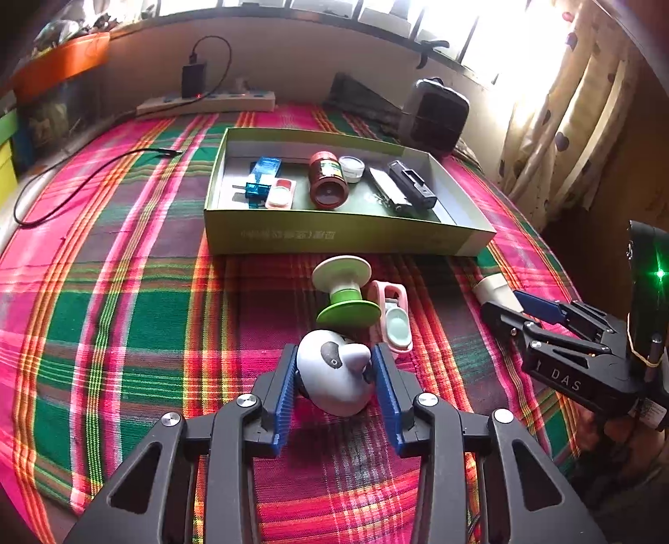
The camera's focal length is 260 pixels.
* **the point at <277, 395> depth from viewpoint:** 82 millimeters.
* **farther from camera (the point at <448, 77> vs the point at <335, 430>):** The point at <448, 77>.
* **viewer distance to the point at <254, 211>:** 135 millimeters.
